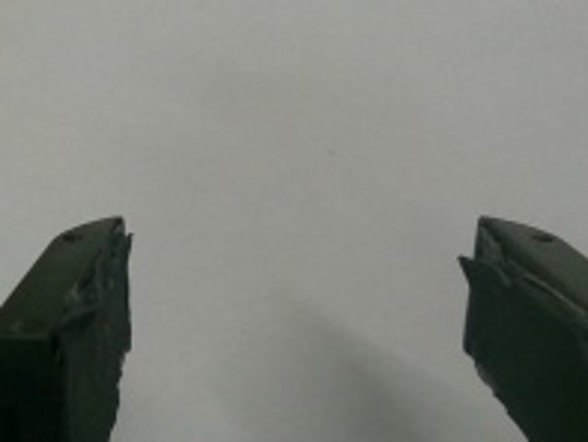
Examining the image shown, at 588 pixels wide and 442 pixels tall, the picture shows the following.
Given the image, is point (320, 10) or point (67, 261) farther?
point (320, 10)

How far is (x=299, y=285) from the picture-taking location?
0.458 feet

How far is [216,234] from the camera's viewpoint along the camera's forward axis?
0.476 feet

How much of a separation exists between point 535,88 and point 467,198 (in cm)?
4.1

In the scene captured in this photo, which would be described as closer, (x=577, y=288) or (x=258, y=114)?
(x=577, y=288)

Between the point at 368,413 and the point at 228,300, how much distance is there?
3.6 centimetres

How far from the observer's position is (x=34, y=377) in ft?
0.211

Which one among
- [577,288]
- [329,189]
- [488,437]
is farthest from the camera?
[329,189]

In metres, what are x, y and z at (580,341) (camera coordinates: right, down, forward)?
(0.031, 0.013, 0.073)

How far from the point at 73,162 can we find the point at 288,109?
5.5 centimetres

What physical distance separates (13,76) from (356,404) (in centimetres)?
12.1

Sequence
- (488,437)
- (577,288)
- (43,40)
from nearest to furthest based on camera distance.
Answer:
(577,288)
(488,437)
(43,40)

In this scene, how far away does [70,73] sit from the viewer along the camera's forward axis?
0.169m

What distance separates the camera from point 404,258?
0.144m

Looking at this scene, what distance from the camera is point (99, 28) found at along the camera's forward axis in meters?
0.178

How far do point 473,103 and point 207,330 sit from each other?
0.089m

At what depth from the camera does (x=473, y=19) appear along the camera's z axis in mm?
185

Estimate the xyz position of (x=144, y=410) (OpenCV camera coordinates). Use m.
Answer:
(-0.029, 0.037, 0.124)

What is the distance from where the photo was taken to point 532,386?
83mm

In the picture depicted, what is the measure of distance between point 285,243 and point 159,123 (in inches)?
1.82

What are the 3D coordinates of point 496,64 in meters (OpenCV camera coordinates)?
(0.053, -0.041, 0.176)

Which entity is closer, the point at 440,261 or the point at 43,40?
the point at 440,261

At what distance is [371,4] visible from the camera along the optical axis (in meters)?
0.187
